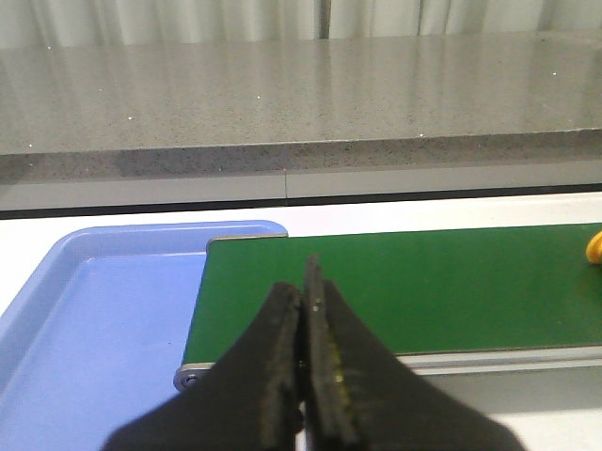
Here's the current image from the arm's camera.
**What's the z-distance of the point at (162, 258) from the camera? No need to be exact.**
0.53 meters

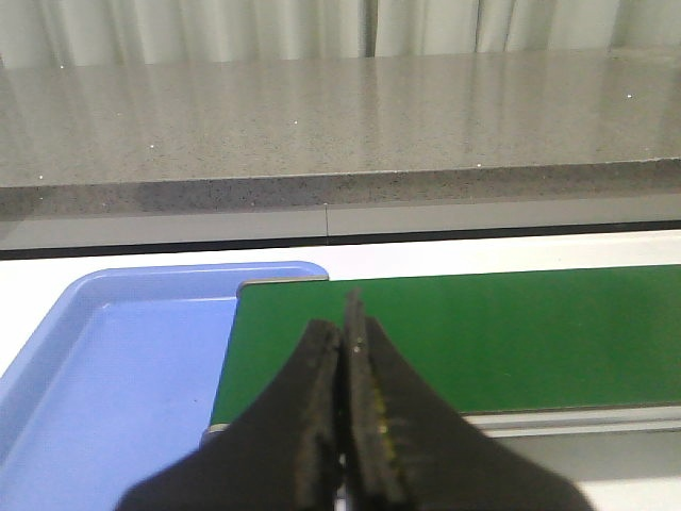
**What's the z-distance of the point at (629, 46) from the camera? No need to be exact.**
1.08 meters

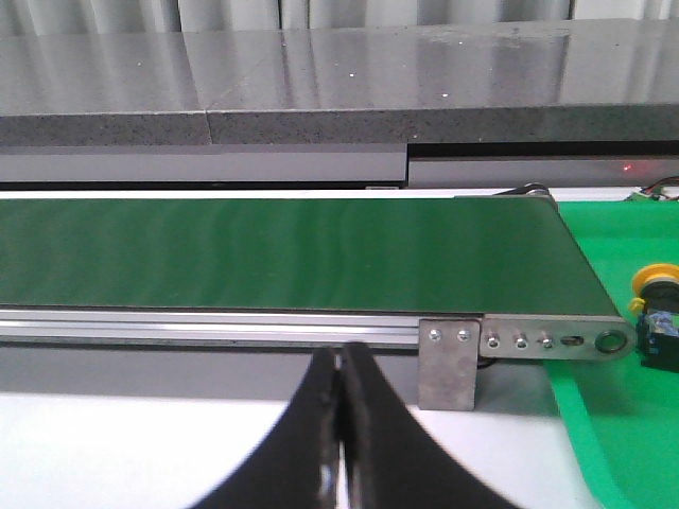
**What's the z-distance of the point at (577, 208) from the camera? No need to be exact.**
0.48 meters

